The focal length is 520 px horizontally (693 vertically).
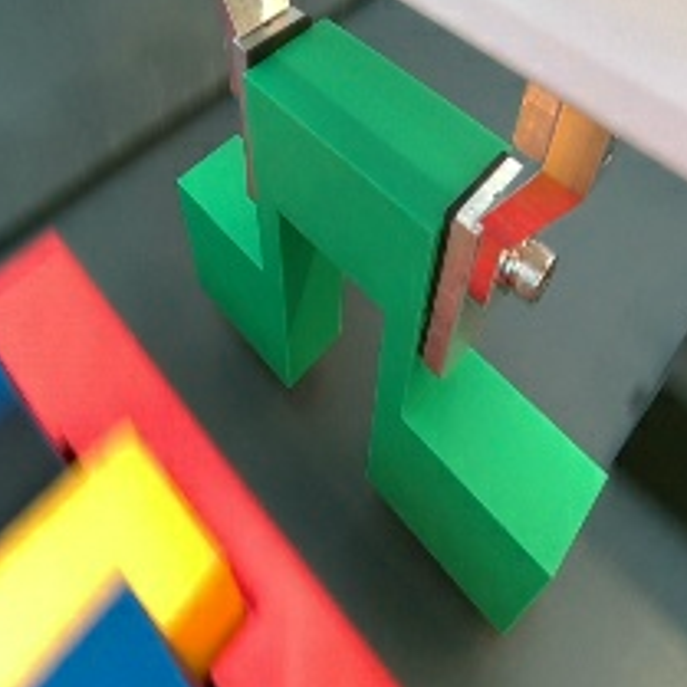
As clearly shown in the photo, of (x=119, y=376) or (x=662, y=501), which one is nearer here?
(x=119, y=376)

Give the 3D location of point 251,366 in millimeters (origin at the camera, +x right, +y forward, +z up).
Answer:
(-42, 233, -8)

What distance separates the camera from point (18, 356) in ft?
0.545

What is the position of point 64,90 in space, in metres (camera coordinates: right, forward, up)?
(-0.153, 0.275, 0.104)

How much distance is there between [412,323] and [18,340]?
0.438 feet

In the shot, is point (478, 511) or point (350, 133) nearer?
point (350, 133)

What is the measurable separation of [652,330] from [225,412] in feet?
0.651

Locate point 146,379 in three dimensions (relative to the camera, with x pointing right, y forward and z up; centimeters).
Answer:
(-6.3, 16.3, -0.9)

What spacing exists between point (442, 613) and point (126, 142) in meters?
0.253

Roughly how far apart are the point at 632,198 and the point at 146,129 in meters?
0.278

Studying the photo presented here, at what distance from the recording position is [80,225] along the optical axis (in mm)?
276

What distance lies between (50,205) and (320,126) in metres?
0.222

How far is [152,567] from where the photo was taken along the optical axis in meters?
0.107

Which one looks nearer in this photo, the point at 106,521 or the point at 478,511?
the point at 106,521

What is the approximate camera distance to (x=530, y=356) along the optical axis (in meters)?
0.236

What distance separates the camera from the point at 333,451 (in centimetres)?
21.3

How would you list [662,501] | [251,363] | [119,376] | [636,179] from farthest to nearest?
[636,179], [251,363], [662,501], [119,376]

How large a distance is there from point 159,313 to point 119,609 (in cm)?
18.4

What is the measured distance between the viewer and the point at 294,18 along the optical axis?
14.8cm

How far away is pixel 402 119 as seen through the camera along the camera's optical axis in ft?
0.436

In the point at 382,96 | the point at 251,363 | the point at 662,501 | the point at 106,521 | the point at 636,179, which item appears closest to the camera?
the point at 106,521

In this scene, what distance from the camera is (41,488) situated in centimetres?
11.5

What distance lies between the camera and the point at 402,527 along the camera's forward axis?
198mm
